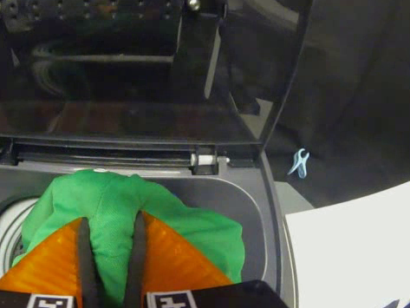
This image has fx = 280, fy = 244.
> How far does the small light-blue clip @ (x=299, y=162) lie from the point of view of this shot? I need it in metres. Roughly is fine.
I'd estimate 1.22 metres.
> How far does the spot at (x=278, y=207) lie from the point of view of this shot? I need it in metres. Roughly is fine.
I'd estimate 0.27 metres.
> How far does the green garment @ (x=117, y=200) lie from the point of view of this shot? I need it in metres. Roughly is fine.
I'd estimate 0.14 metres.
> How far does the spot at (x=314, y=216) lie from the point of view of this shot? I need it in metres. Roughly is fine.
I'd estimate 0.40 metres.
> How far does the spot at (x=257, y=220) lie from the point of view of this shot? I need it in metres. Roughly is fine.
I'd estimate 0.27 metres.
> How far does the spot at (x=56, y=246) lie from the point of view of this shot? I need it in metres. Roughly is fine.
I'd estimate 0.10 metres.
